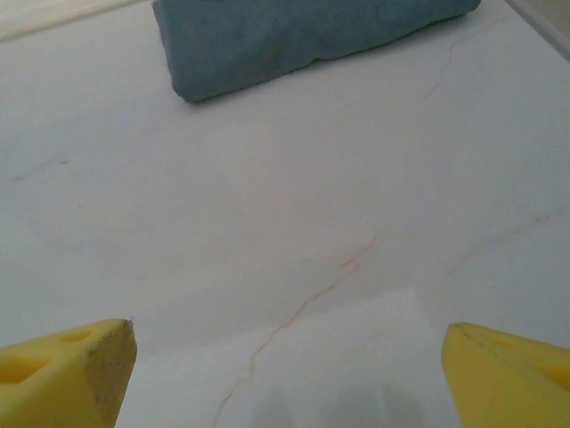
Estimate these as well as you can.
farther from viewpoint the spot at x=532, y=258 vs the spot at x=320, y=47:
The spot at x=320, y=47.
farther from viewpoint the spot at x=91, y=95 vs the spot at x=372, y=208:
The spot at x=91, y=95.
the spot at x=172, y=389 camera range:
18.7 centimetres.
measured distance the spot at x=532, y=258 to the spot at x=172, y=389:
20.9 centimetres.
estimated depth of the spot at x=109, y=374:
8.3 centimetres.
